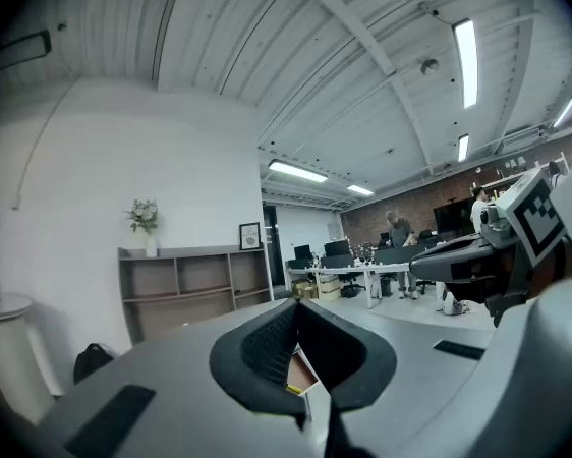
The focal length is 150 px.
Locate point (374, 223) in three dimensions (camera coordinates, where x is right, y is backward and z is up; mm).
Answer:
(3143, -4985, 192)

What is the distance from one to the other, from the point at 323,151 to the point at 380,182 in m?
2.787

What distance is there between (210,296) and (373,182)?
4896mm

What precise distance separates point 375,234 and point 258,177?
197.71 inches

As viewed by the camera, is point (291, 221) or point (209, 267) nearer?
point (209, 267)

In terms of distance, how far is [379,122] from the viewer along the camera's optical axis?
1860 mm

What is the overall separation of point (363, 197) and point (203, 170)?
544.3 cm

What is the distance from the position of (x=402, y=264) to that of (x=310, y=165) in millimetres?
2494

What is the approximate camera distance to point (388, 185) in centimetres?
441.9

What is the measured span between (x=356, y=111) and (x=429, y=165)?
2889mm

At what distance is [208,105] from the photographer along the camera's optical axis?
1146 millimetres

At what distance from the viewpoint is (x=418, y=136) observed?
1813mm

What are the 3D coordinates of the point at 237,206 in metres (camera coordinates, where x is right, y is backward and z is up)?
(-0.382, -1.179, 0.180)

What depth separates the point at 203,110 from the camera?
1.110 meters

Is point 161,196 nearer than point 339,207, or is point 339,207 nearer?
point 161,196

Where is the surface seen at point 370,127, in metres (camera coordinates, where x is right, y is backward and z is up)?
(1.353, -1.983, 1.639)

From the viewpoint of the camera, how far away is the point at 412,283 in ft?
7.657

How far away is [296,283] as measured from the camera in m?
4.000

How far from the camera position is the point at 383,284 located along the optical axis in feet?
9.257

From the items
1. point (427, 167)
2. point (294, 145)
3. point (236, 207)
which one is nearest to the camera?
point (236, 207)

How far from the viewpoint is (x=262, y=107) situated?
1560 mm

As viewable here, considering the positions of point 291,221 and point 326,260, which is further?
point 291,221

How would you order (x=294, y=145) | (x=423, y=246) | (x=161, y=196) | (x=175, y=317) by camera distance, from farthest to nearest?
(x=294, y=145)
(x=423, y=246)
(x=161, y=196)
(x=175, y=317)
